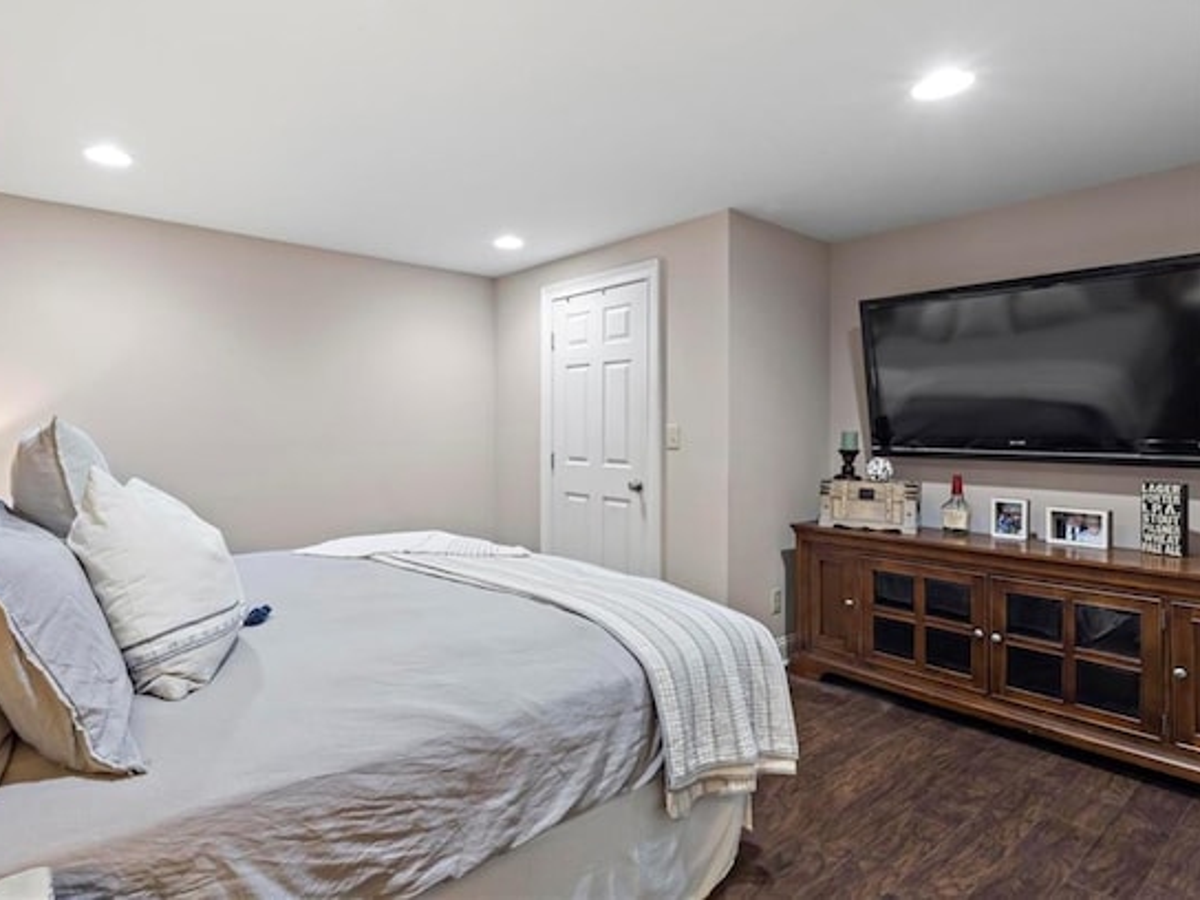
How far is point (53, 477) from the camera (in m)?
1.641
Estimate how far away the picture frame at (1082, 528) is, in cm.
299.6
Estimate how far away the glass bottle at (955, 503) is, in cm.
334.6
